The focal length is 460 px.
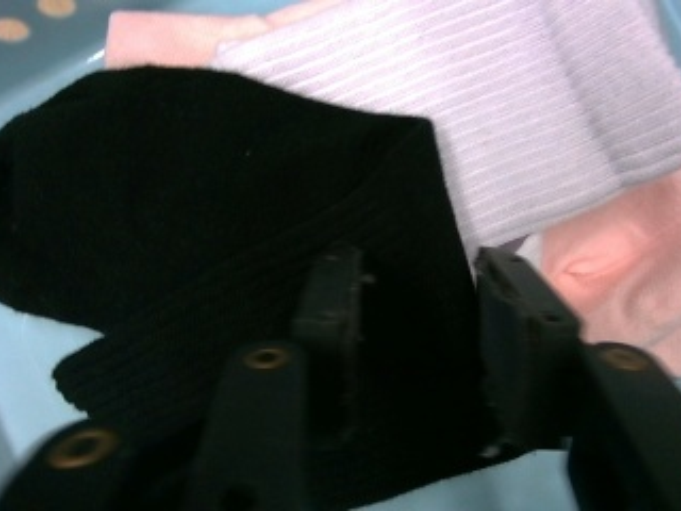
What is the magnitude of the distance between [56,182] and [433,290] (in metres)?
0.085

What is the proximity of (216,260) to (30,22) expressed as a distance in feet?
0.314

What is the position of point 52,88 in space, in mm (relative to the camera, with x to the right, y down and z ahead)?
(-91, -53, 153)

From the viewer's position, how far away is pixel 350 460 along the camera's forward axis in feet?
0.338

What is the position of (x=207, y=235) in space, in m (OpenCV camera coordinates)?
(-0.030, -0.005, 0.107)

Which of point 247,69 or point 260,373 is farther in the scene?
point 247,69

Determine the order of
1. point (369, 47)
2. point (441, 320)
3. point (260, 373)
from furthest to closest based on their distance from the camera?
point (369, 47) > point (441, 320) > point (260, 373)

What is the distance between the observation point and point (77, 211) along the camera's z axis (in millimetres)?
104

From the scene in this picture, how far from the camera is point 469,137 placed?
0.357ft

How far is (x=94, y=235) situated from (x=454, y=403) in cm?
8.4

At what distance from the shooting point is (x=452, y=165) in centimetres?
10.9

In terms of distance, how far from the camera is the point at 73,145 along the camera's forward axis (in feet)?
0.342

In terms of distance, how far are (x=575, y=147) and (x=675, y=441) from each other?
73mm

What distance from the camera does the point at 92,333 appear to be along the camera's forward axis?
15.1cm

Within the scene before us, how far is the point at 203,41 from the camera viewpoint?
0.134m

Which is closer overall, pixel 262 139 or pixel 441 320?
pixel 441 320

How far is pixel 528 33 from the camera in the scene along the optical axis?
0.351 feet

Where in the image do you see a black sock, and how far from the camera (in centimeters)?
(190,233), 11.6 centimeters
